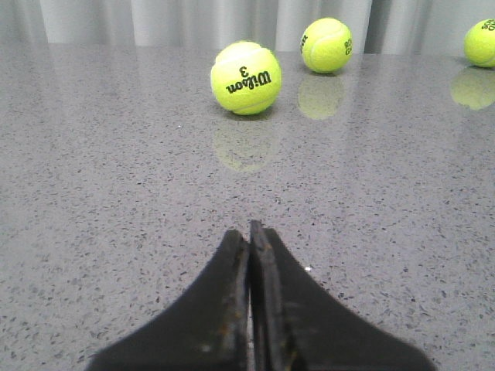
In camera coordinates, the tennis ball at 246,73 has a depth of 34 cm.
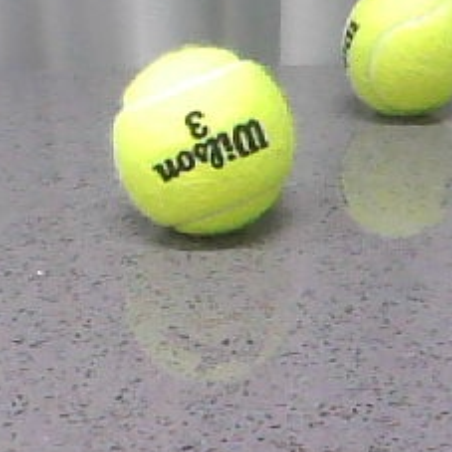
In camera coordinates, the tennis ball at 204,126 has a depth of 34 cm.
